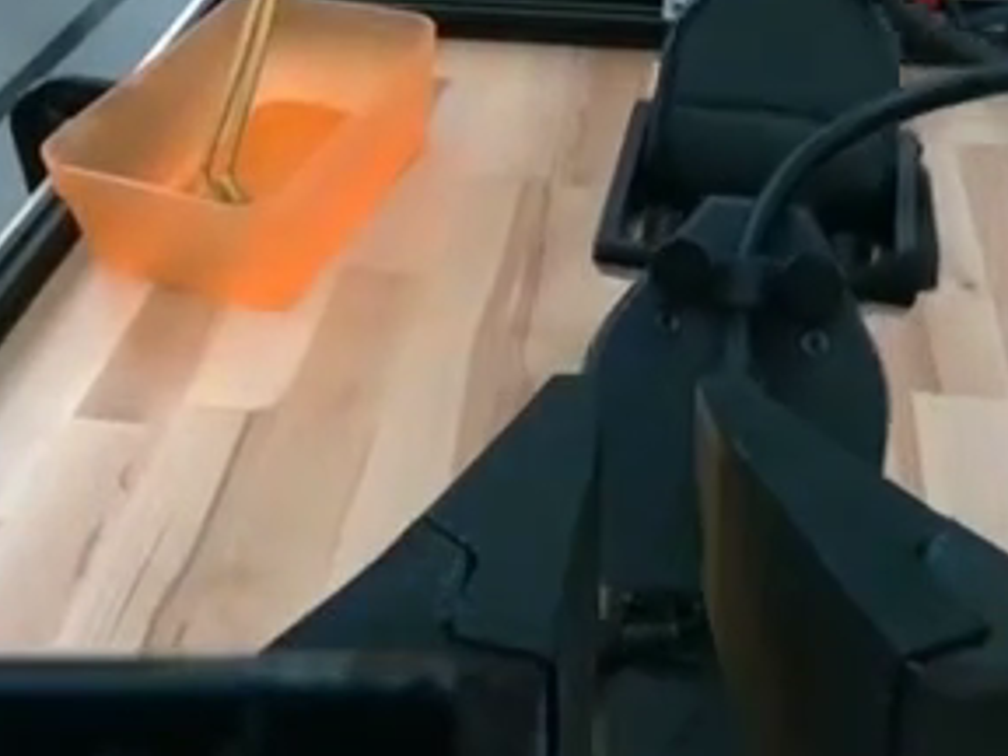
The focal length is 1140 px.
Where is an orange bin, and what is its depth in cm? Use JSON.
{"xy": [320, 201], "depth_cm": 52.8}
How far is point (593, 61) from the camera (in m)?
0.70
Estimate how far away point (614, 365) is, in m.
0.22
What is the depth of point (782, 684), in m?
0.08
